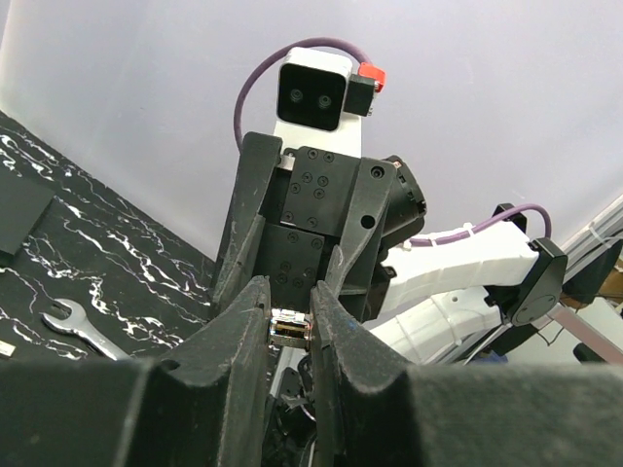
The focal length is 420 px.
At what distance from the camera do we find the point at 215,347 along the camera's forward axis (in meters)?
0.087

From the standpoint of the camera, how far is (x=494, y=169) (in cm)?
68.6

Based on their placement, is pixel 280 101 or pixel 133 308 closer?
pixel 280 101

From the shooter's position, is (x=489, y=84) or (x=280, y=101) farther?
(x=489, y=84)

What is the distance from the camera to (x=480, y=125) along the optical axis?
66.3 cm

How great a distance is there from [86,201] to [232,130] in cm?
27.3

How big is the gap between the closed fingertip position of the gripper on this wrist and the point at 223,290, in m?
0.047

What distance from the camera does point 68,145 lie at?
2.568 ft

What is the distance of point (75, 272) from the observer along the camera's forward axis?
564 millimetres

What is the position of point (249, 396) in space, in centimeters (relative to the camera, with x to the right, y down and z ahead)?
(-1.2, 3.2, 8.3)

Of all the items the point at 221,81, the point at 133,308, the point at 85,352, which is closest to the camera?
the point at 85,352

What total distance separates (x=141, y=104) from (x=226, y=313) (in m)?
0.725

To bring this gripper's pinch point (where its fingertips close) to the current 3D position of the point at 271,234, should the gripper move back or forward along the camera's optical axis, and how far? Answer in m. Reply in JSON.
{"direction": "forward", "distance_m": 0.098}

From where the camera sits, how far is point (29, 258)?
53.7cm

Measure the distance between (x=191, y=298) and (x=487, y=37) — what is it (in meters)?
0.597

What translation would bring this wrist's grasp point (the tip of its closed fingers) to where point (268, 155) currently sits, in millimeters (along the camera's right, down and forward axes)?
(-17, -64, 92)

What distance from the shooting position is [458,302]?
20.37 inches

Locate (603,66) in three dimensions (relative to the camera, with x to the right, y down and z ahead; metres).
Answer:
(0.411, -0.236, 0.604)

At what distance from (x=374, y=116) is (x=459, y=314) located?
1.127 feet

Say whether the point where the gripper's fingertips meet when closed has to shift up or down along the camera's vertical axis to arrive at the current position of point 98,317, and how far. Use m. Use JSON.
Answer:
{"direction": "down", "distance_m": 0.091}

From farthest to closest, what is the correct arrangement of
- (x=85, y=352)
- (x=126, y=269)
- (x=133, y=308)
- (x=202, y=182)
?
1. (x=202, y=182)
2. (x=126, y=269)
3. (x=133, y=308)
4. (x=85, y=352)

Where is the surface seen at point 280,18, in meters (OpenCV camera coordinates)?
(-0.048, -0.332, 0.649)

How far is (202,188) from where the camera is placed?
776 mm

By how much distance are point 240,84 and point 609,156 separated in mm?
585

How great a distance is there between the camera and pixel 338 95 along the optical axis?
25.8 centimetres

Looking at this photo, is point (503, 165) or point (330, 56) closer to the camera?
point (330, 56)

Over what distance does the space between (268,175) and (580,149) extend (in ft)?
2.002
